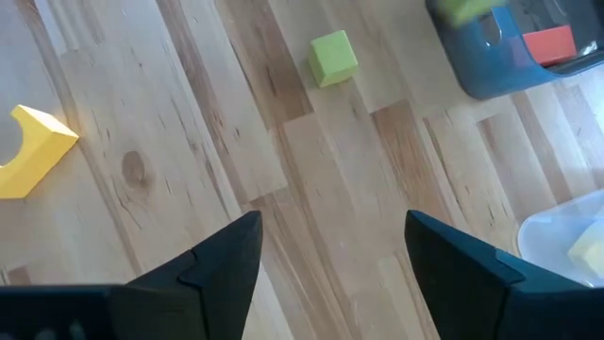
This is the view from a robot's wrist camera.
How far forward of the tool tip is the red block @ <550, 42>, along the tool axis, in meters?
Something like 0.207 m.
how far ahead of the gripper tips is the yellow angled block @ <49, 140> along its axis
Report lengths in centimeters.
Around 11.0 cm to go.
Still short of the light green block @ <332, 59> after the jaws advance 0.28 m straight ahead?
nope
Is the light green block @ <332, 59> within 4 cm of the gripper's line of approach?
nope
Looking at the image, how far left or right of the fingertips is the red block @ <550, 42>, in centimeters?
From here, 21.2 cm to the right.
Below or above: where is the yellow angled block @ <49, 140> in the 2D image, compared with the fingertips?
In the 2D image, the yellow angled block @ <49, 140> is above the fingertips.
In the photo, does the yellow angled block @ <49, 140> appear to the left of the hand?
yep
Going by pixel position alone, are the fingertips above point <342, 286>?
Yep.
